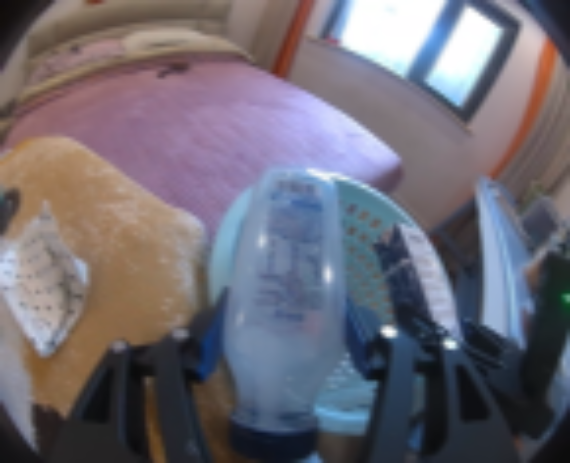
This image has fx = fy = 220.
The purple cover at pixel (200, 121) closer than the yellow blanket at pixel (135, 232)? no
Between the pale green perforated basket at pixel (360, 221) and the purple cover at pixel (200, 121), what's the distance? 550 mm
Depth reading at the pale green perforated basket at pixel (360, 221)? 271 mm
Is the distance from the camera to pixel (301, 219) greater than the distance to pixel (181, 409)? yes
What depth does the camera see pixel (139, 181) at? 358 mm
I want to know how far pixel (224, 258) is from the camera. 137 mm
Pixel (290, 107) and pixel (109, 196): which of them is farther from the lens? pixel (290, 107)
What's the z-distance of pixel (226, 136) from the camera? 533 mm
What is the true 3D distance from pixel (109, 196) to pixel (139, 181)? 316 mm
